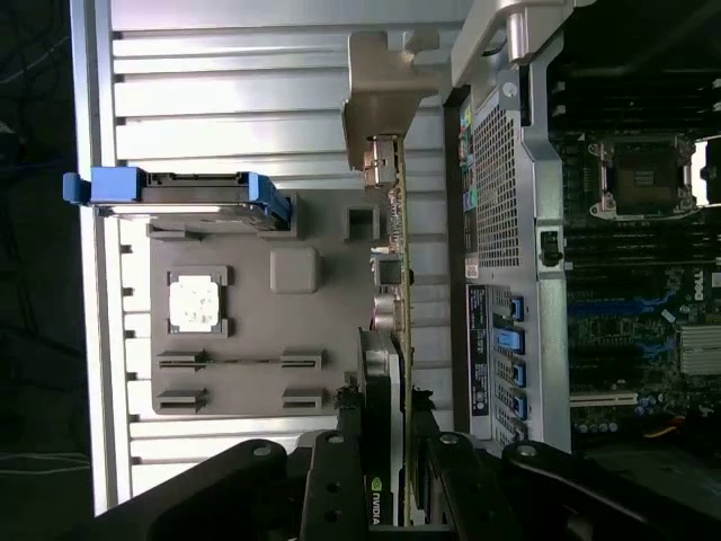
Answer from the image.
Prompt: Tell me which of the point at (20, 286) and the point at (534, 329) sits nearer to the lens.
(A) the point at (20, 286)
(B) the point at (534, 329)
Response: (B)

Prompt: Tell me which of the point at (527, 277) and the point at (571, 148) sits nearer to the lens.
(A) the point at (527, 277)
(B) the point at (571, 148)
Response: (A)

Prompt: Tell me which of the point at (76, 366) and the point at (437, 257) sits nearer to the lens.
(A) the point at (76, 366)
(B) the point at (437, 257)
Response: (B)

